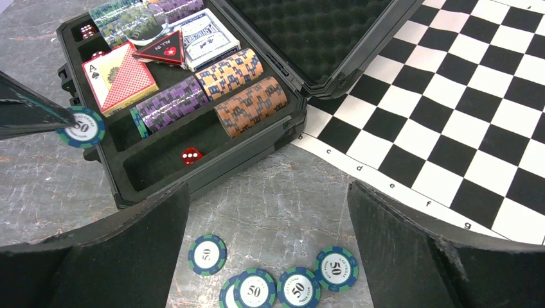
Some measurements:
> State the distance between the gripper fingertips and the red die near [191, 155]. Tell me briefly.
Approximately 15 centimeters.
> How far left or right of the fingertips is the black case near [142, 165]? Tell me briefly.
About 13 centimeters left.
> please estimate depth for the black case near [142, 165]
Answer in a sentence.
It's 29 centimeters away.
